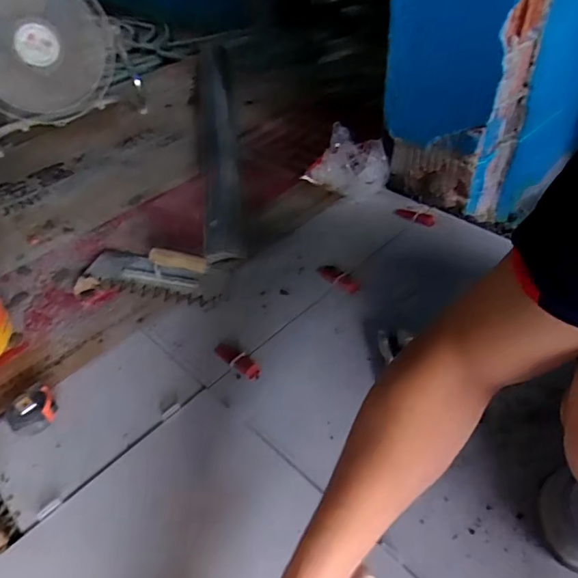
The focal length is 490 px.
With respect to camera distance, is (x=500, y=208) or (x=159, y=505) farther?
(x=500, y=208)

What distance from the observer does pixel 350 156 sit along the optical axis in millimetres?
1079

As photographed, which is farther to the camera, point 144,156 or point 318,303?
point 144,156

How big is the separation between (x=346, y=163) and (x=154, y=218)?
0.44 meters

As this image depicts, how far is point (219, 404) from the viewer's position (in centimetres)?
71.2

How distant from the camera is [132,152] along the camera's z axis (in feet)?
4.18

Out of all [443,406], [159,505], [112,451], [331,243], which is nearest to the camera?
[443,406]

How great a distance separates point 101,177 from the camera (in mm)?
1182

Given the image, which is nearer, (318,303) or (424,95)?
(318,303)

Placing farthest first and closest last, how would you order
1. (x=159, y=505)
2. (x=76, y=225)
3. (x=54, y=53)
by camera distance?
(x=54, y=53), (x=76, y=225), (x=159, y=505)

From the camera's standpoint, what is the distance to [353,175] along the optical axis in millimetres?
1065

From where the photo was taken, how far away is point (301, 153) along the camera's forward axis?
119.3 centimetres

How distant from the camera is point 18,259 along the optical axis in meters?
0.98

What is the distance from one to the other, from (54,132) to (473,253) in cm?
113.7

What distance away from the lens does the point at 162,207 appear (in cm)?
107.8

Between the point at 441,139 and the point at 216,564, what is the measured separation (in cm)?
81.1

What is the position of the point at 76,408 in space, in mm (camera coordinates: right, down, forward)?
(-318, 180, 729)

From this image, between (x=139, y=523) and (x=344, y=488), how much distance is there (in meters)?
0.32

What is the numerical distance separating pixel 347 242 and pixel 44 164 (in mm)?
808

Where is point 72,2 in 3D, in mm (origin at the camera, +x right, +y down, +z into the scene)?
(-546, -724, 1229)

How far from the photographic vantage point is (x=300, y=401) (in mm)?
721

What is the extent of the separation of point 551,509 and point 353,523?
1.004 ft

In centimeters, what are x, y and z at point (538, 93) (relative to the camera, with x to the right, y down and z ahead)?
(49.4, -38.9, 96.6)
